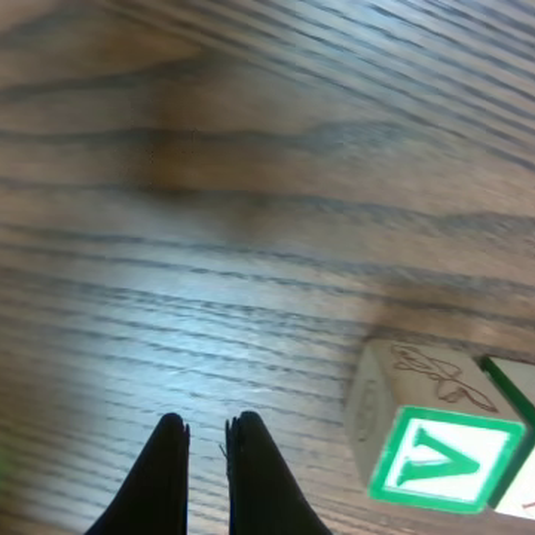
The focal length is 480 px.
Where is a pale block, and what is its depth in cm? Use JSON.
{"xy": [433, 422], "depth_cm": 11.0}
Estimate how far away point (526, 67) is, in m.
0.107
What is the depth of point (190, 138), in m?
0.117
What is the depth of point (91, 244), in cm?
12.9
